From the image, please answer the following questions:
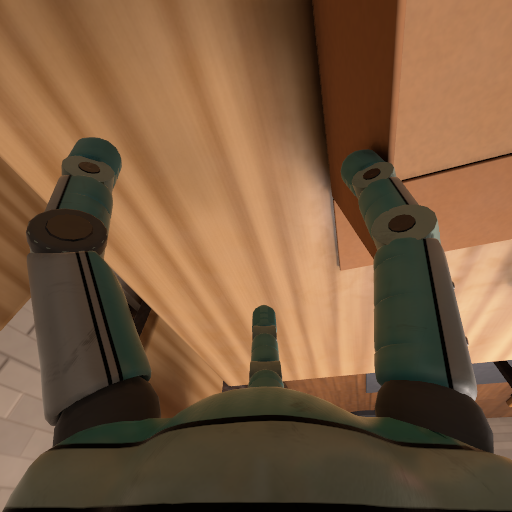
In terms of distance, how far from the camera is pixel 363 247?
261 mm

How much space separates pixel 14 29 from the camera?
0.503 feet

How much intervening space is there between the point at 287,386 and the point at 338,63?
9.075 ft

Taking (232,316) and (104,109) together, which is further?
(232,316)

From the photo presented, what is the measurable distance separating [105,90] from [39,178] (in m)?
0.114

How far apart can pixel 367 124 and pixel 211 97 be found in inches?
4.70

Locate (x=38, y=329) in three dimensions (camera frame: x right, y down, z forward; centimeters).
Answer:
(-4.8, 1.6, 5.3)

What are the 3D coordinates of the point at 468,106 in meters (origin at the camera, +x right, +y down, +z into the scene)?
(0.155, -0.109, 0.173)

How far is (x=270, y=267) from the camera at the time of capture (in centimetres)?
29.3

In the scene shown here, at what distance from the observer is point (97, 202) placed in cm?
7.9

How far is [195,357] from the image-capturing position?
2.043ft

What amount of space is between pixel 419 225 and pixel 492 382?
3287mm

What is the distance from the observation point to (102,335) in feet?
0.170

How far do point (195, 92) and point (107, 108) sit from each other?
70 millimetres

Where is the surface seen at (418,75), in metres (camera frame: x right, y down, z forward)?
(0.111, -0.123, 0.162)

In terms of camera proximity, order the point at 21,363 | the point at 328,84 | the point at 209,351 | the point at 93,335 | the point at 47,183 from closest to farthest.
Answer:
the point at 93,335
the point at 328,84
the point at 47,183
the point at 209,351
the point at 21,363

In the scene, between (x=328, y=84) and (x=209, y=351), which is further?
(x=209, y=351)

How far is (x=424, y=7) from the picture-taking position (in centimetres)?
14.1

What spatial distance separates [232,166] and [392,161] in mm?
138

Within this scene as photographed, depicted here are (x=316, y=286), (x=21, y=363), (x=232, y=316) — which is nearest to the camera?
(x=316, y=286)

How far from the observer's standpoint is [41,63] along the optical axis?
164 mm

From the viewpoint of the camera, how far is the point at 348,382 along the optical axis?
92.83 inches
